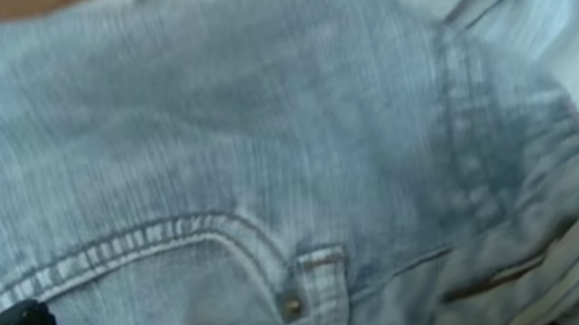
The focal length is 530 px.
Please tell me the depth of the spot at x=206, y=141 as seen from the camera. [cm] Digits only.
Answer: 16.0
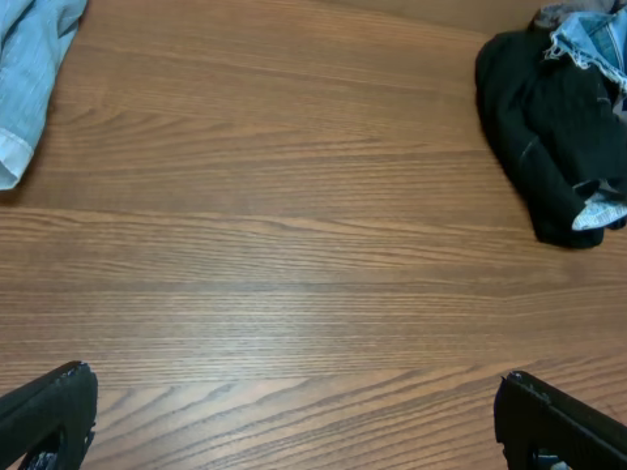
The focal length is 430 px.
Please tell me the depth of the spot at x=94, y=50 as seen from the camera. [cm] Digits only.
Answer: 46.6
